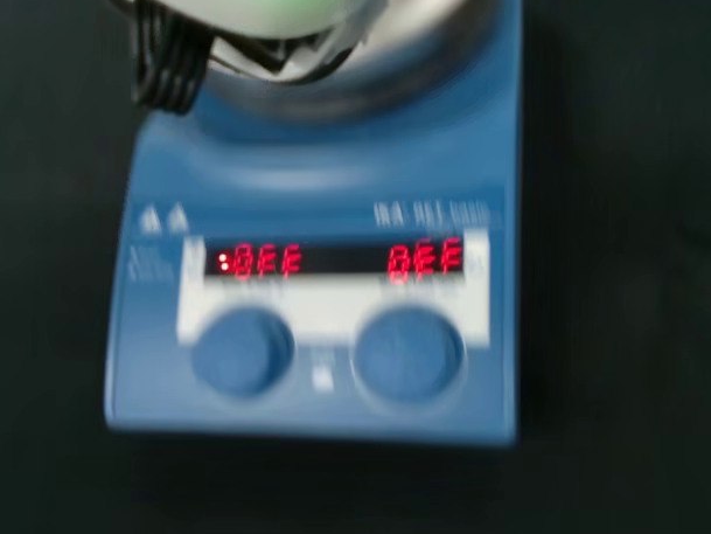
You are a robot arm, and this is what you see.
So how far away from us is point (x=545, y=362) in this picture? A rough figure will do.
11 inches
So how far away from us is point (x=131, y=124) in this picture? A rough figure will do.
16 inches
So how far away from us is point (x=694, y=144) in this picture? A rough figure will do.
13 inches
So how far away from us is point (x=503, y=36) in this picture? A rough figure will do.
12 inches
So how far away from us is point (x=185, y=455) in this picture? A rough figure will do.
12 inches
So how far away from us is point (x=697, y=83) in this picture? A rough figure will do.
13 inches
